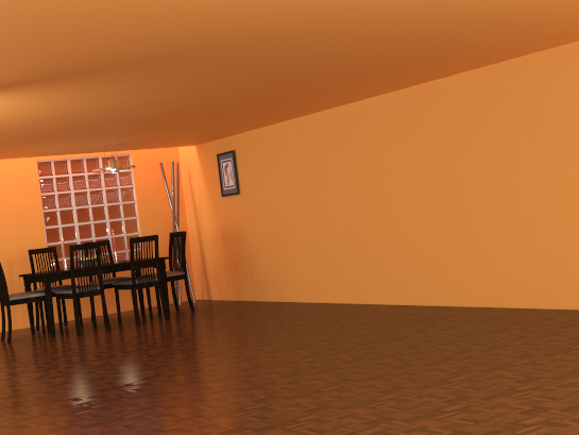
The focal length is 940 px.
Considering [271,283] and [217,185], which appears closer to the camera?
[271,283]

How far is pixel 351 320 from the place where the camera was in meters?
7.06

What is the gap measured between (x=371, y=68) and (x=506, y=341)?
1.96m

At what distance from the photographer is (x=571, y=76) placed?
6.07 metres

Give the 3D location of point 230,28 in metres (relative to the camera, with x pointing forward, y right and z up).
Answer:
(4.25, -0.27, 0.86)

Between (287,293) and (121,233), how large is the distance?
7.35 ft

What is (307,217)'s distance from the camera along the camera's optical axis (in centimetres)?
871

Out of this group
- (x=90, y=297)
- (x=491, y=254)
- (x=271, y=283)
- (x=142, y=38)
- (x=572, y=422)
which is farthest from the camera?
(x=271, y=283)

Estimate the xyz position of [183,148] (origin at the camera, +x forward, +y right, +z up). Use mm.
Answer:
(10631, -1204, 782)

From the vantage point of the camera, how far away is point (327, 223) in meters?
8.45

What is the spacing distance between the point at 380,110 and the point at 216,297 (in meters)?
3.54

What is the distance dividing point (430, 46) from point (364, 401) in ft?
7.57

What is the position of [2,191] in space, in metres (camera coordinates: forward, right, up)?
(9.60, -2.95, 0.26)

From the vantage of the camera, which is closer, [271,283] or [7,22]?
[7,22]

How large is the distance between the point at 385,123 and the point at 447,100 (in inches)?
29.6

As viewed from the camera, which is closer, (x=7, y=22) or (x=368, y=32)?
(x=7, y=22)

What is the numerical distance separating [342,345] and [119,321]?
3590 mm

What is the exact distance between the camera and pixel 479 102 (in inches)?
266

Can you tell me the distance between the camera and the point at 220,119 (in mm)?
8029

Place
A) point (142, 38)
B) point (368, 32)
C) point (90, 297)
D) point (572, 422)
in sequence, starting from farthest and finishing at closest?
point (90, 297)
point (368, 32)
point (142, 38)
point (572, 422)

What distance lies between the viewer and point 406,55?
573 centimetres

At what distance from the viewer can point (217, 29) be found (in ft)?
13.9

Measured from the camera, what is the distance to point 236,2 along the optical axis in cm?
377
